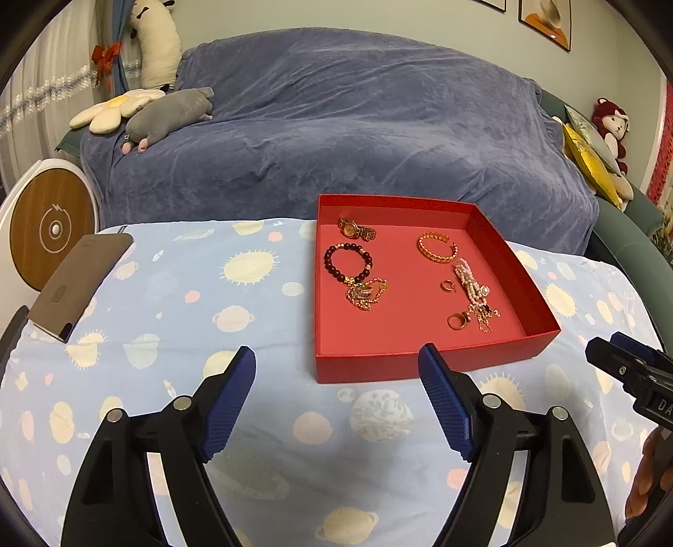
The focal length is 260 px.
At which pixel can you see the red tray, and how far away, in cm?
(399, 328), 25.0 cm

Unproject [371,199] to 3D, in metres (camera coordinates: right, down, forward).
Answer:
(0.046, -0.114, 0.343)

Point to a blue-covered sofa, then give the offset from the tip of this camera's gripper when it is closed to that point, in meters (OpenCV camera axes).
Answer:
(358, 118), offset (0.078, -0.669, 0.730)

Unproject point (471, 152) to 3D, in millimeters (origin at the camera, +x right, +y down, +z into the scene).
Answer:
(469, -460, 747)

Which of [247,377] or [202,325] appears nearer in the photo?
[247,377]

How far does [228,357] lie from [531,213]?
39.21 inches

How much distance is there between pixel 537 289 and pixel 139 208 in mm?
1125

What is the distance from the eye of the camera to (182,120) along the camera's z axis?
0.774m

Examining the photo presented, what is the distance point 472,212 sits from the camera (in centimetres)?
35.3

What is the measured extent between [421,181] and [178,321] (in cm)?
71.7

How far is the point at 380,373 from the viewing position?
0.641 ft

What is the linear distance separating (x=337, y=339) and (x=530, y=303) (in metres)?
0.219

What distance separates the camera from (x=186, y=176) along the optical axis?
27.32 inches

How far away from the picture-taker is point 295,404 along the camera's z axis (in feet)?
0.627

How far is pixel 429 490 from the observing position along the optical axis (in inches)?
5.55

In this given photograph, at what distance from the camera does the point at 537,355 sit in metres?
0.216

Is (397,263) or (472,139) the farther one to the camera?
(472,139)

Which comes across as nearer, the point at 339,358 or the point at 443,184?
the point at 339,358

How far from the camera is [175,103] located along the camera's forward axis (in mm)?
712
